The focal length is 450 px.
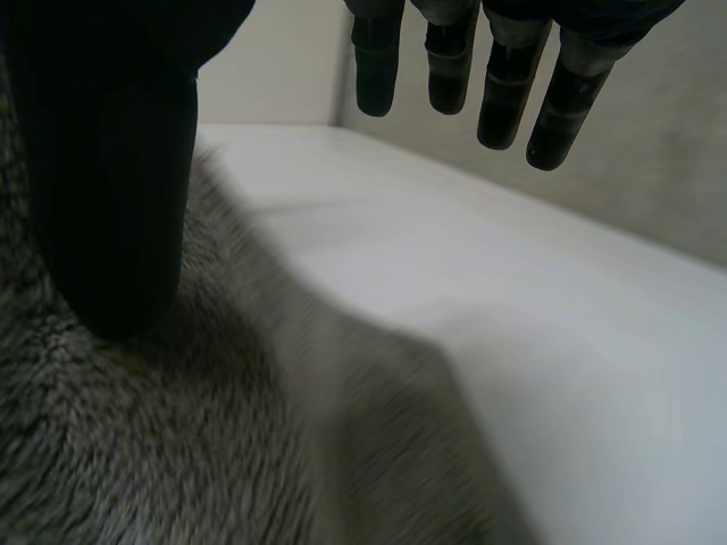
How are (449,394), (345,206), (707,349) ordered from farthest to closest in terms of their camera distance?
1. (345,206)
2. (707,349)
3. (449,394)

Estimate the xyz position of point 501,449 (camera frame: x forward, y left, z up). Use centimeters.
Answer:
(19.1, -6.1, -7.7)

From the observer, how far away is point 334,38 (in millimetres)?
829

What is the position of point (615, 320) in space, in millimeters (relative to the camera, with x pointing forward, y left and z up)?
(317, -182, -37)

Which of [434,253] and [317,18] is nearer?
[434,253]

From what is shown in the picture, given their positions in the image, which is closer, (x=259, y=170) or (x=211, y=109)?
(x=259, y=170)

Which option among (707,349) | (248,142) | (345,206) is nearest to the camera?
(707,349)

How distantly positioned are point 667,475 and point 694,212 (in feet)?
1.350

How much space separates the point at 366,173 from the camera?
59.6 centimetres

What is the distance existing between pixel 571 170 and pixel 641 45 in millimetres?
154

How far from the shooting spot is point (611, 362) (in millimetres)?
265

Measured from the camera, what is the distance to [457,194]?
569 millimetres

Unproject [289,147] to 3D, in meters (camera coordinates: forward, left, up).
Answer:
(0.668, 0.105, 0.182)

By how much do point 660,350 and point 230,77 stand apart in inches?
27.89

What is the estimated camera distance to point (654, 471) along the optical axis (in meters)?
0.193

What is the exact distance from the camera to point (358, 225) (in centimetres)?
41.0

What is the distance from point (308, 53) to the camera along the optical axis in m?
0.809

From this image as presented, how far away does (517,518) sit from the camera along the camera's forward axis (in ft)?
0.534

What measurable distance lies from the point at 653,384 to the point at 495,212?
0.305 m

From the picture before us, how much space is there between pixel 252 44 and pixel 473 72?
36.2 centimetres

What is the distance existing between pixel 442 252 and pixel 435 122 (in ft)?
1.386

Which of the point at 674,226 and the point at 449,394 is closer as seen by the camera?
the point at 449,394

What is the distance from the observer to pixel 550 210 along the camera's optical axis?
0.588 meters
